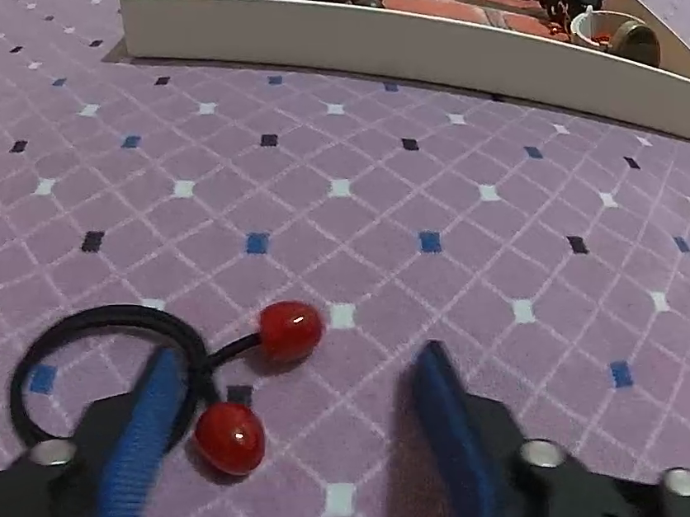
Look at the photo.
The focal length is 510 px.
1. How far does the camera sit from the red bead at x=290, y=324?
11.9 centimetres
2. Can you estimate how wide the red bead at x=290, y=324 actually is?
1.5 centimetres
3. Depth reading at the white tray?
22.6 centimetres
